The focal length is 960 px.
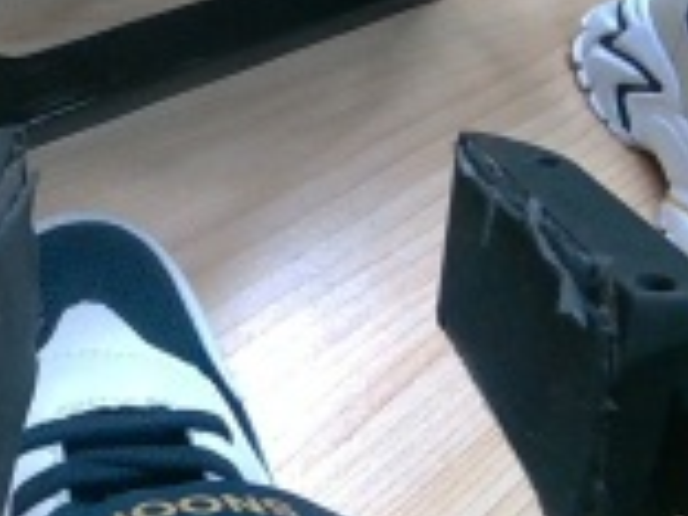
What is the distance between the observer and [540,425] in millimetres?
99

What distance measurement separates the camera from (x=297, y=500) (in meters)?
0.159

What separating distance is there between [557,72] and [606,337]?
1.228 feet

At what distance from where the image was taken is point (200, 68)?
335 millimetres

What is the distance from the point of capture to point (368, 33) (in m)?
0.402

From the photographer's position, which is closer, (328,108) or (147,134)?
(147,134)

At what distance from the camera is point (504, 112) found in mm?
408

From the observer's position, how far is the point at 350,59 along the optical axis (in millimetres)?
388

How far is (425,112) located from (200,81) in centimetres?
9.5

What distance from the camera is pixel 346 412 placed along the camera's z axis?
11.21 inches

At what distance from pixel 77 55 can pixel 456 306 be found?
0.740 ft

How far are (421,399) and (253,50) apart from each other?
0.467 feet

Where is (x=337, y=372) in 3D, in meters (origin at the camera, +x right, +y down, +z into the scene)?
(-0.003, 0.034, 0.292)

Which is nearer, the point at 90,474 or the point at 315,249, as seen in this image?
the point at 90,474

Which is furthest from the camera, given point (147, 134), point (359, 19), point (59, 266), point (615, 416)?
point (359, 19)

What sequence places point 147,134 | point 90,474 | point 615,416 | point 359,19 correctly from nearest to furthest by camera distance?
point 615,416
point 90,474
point 147,134
point 359,19

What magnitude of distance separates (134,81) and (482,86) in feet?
0.529

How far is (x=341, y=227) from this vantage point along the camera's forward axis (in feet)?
1.082

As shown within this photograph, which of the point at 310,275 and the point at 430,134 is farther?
the point at 430,134

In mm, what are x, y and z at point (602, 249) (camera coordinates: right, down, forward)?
(22, -1, 90)

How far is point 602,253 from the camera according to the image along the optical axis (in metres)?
0.089

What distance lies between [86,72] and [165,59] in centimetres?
3.1

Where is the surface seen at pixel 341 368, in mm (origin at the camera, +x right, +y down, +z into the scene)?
(-2, 33, 294)
